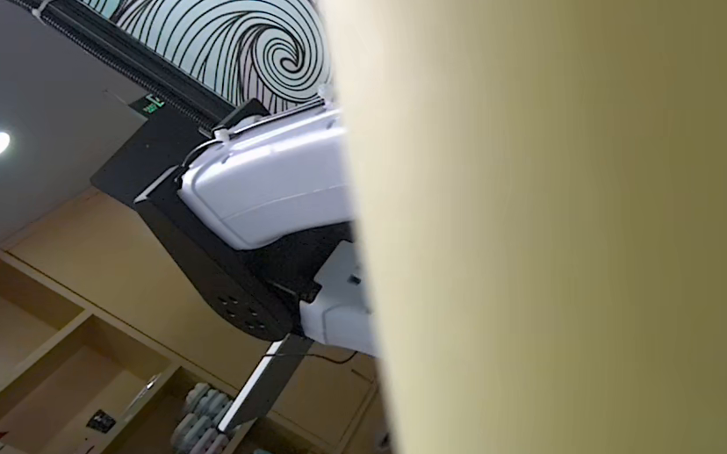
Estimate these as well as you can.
Estimate how far from the lens the spot at pixel (x=281, y=257) is. A rough figure will do.
=> 0.42 m or so.
Of the two, the spot at pixel (x=315, y=71) and the spot at pixel (x=217, y=284), which is closest to the camera?
=> The spot at pixel (x=217, y=284) is closer.
How far does the spot at pixel (x=281, y=257) sit from the spot at pixel (x=315, y=71)? A rough figure will do.
=> That's roughly 0.39 m.
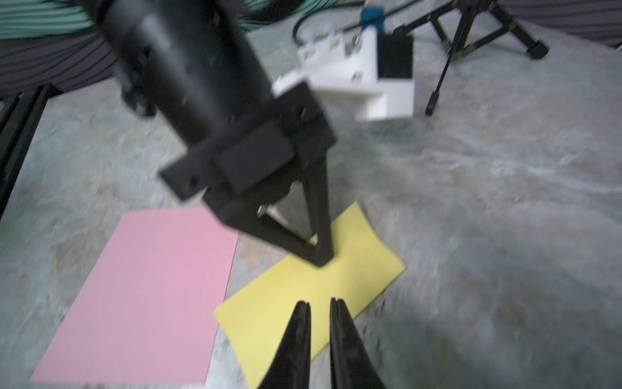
Estimate how far from the lens the spot at pixel (x=167, y=241) is. A rough figure will do.
=> 0.19 m or so.
Of the two, the spot at pixel (x=540, y=43) and the spot at pixel (x=436, y=330), which is closest to the camera?
=> The spot at pixel (x=436, y=330) is closer.
How far does the spot at pixel (x=73, y=66) sit from the spot at pixel (x=180, y=331)? A rough figure will do.
=> That's roughly 0.52 m.
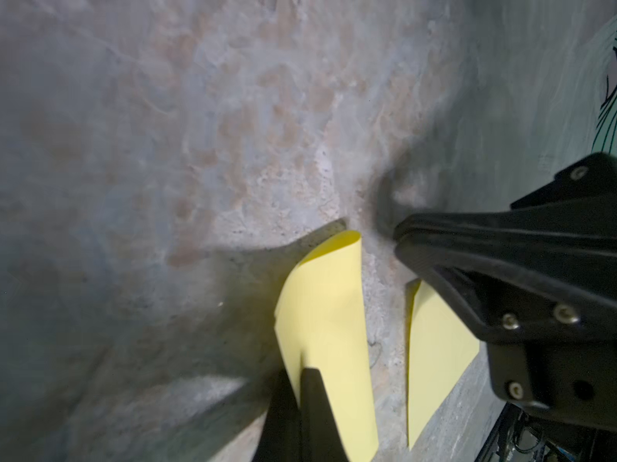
Estimate how far from the lens the spot at pixel (x=115, y=293) is. A rough figure will do.
=> 0.06 m or so.
Of the two, the spot at pixel (x=275, y=149) and the spot at pixel (x=331, y=284), which is closest to the camera?
=> The spot at pixel (x=275, y=149) is closer.
How far does the spot at pixel (x=275, y=149) sit from the spot at pixel (x=331, y=284)? A rough figure will do.
=> That's roughly 0.05 m.
